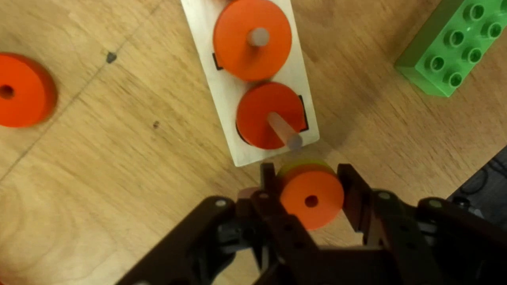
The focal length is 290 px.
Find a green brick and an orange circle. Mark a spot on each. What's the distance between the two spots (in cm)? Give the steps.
Green brick: pixel (443, 56), depth: about 16.3 cm
Orange circle: pixel (317, 214), depth: about 15.6 cm
Gap in the image plane: about 11.3 cm
Depth gap = 16.3 - 15.6 = 0.7 cm
Distance = sqrt(gap in the image plane^2 + depth gap^2) = sqrt(11.3^2 + 0.7^2) = 11.3 cm
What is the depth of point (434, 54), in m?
0.162
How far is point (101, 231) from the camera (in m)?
0.180
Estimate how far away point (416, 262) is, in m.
0.079
